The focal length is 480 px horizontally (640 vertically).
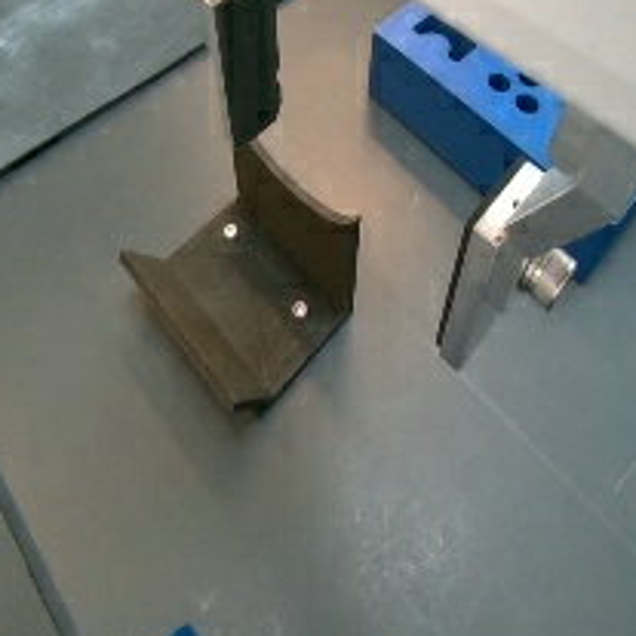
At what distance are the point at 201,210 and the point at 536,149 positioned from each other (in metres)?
0.258

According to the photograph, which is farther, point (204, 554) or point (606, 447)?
point (606, 447)

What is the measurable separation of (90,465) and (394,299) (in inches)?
8.56

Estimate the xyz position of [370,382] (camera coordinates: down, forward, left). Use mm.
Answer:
(32, 321, -35)

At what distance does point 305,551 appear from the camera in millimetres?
275

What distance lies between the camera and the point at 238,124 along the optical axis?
0.148 meters

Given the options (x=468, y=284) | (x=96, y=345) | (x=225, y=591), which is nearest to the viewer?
(x=468, y=284)

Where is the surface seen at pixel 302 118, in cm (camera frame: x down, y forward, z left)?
(-13.7, 43.5, 1.4)

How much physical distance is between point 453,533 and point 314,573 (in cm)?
8.2

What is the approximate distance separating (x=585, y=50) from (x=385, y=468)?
249 mm

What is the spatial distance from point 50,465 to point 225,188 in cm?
19.9

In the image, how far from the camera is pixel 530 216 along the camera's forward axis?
0.102 metres

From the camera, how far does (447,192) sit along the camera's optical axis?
396 millimetres

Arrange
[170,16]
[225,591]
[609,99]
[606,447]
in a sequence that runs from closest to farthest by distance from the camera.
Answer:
[609,99], [225,591], [606,447], [170,16]

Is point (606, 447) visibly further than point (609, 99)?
Yes

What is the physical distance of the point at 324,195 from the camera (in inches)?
15.52

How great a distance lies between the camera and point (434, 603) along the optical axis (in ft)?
0.863

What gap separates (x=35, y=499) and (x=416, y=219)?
0.986 ft

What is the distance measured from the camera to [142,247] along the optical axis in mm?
369

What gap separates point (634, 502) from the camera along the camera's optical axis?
11.29 inches

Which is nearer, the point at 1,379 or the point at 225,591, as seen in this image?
the point at 225,591

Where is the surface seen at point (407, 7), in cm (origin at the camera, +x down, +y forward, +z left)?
(-20.9, 42.4, -8.0)

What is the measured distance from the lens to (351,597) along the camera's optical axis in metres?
0.265
